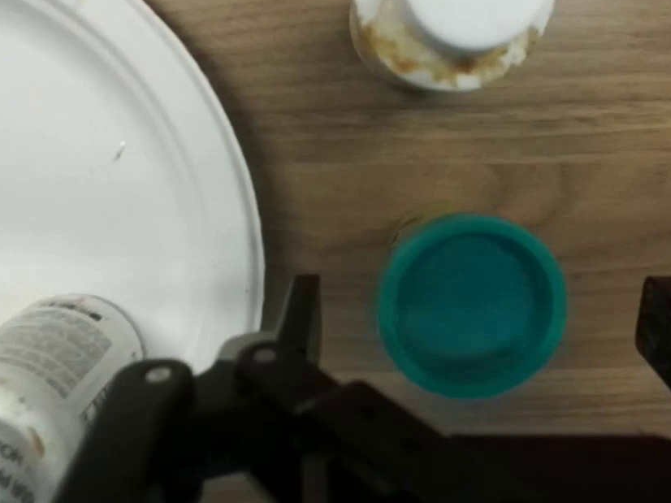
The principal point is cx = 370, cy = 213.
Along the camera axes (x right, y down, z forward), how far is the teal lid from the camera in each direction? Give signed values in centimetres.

(2.8, 1.9, 16.2)

